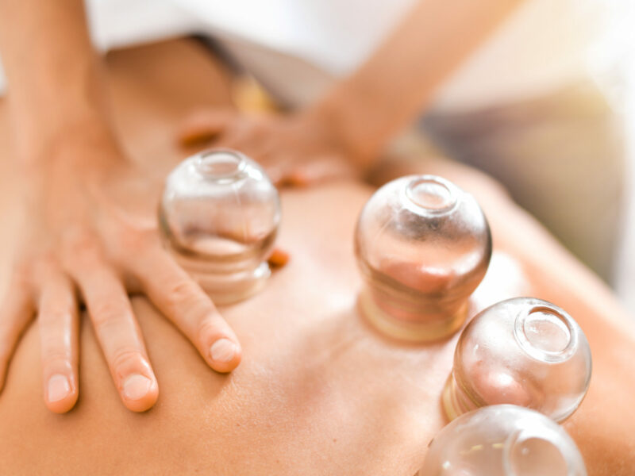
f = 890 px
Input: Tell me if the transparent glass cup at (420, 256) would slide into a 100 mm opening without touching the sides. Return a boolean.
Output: true
